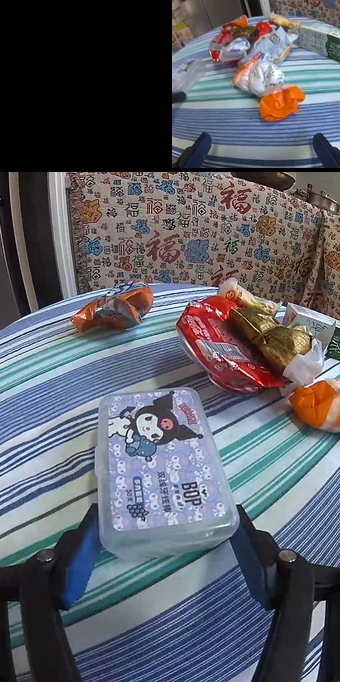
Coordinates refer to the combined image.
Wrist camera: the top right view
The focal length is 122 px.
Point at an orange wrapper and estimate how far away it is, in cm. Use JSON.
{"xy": [280, 103], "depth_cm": 12.4}
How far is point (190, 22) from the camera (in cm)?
102.0
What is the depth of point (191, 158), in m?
0.069
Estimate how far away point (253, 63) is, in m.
0.146
